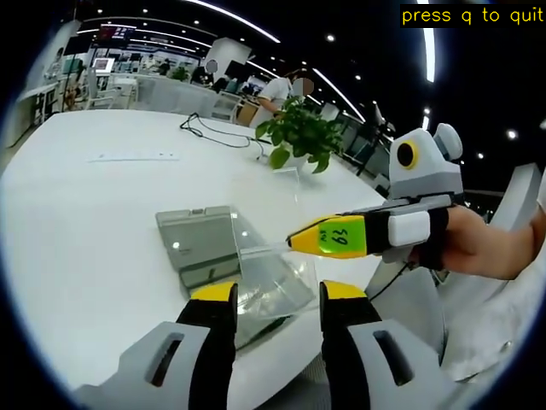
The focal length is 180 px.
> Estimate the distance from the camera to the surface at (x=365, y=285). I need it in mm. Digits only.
376
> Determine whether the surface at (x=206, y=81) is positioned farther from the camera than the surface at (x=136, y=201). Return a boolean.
True
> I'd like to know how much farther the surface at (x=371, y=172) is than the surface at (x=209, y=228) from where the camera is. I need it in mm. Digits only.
4716
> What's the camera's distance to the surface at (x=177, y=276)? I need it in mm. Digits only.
212
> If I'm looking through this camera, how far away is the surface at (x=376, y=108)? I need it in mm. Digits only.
1624
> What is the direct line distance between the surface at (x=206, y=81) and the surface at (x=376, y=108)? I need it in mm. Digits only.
3237
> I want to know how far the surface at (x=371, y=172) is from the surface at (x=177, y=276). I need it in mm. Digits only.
5802
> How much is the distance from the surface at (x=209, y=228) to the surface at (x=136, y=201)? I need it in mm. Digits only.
167
